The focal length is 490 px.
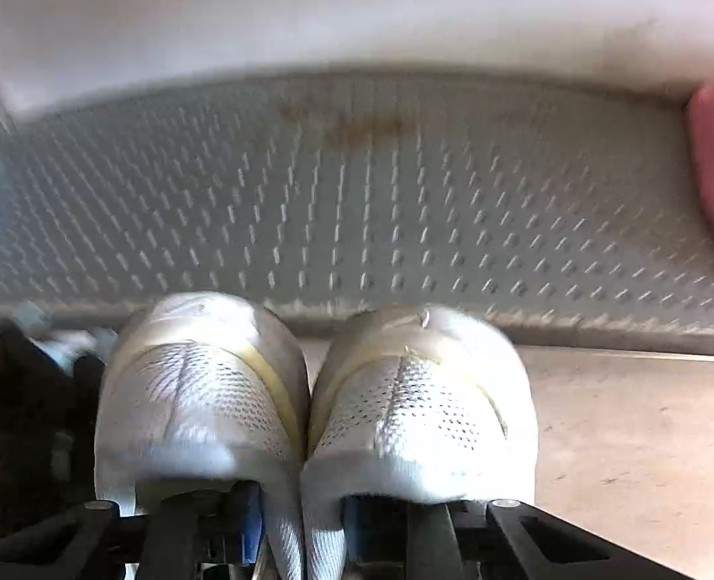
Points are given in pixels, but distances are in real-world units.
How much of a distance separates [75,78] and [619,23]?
2.006 ft

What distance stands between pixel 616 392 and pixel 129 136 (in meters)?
0.50

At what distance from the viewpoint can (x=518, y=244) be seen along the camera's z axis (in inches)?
13.19

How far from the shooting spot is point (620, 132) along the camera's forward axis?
40.0cm

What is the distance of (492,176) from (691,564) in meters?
0.32

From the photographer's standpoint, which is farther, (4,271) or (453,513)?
(4,271)

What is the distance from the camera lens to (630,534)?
0.26 metres

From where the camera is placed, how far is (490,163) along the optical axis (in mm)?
382

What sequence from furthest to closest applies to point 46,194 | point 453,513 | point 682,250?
point 46,194
point 682,250
point 453,513

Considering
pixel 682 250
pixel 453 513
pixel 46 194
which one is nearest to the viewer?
pixel 453 513

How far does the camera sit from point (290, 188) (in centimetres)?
38.2

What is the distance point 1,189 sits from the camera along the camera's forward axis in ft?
1.45

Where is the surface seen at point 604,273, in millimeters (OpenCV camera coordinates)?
(176, -16, 319)

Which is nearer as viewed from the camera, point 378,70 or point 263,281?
point 263,281

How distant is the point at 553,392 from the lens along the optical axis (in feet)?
1.06

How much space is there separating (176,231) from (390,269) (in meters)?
0.17

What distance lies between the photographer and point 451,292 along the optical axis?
31.8 cm

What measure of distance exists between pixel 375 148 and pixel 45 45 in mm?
404

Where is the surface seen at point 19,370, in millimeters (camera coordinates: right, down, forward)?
(-212, 46, 256)

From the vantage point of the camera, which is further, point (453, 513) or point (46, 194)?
point (46, 194)

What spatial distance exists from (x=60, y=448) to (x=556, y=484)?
12.19 inches

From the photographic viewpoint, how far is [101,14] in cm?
41.9

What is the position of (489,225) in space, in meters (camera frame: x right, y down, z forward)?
(0.096, -0.048, 0.346)
